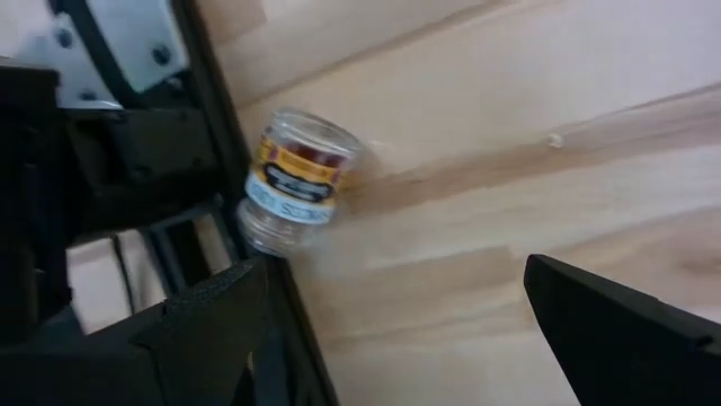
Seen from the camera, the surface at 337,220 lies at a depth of 18.7 cm.
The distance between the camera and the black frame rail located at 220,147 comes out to 17.4 cm.
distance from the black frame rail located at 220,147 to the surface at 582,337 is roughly 16.0 cm
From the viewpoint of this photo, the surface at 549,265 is 9.6 cm away.
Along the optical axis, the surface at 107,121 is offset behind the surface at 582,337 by 4.5 cm.
